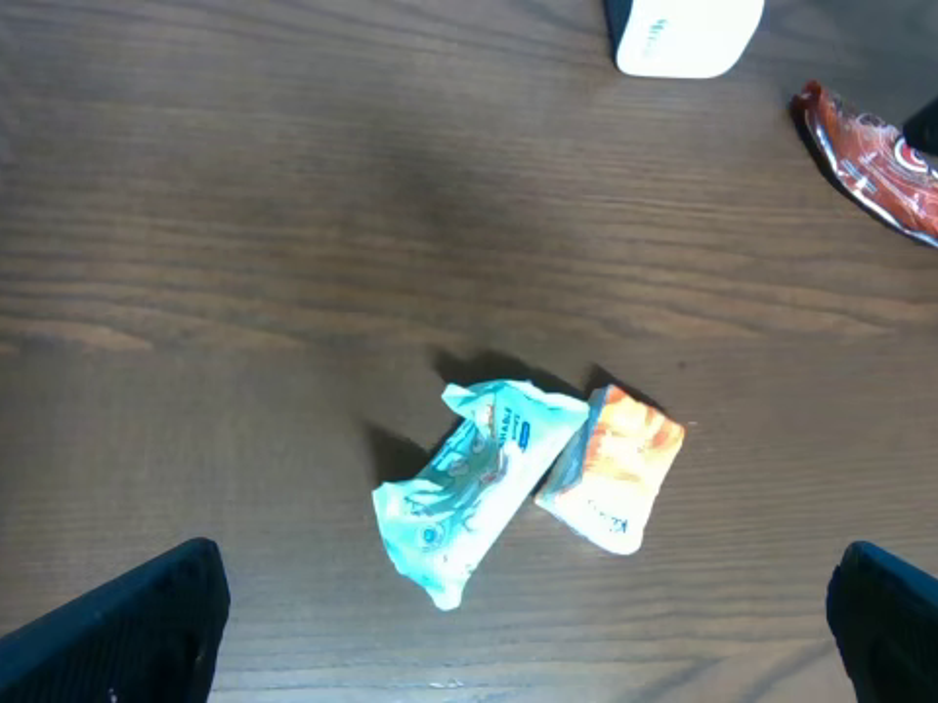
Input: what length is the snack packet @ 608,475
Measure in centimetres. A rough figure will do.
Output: 8 centimetres end to end.
